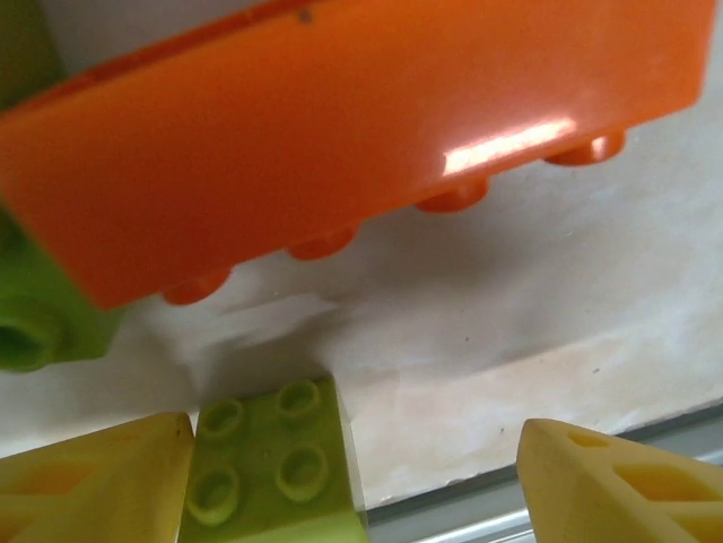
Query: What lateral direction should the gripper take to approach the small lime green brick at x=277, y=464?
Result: left
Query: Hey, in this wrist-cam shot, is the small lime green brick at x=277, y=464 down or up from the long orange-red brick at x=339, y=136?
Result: down
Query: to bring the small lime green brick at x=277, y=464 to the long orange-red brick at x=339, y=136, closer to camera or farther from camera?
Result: closer
